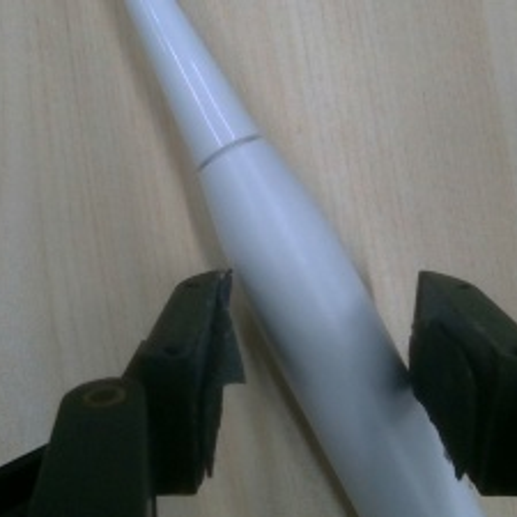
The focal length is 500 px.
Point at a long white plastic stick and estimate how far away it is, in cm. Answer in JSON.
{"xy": [419, 511], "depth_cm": 8.9}
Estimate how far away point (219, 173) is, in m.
0.103
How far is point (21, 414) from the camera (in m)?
0.116
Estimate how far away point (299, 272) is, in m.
0.087
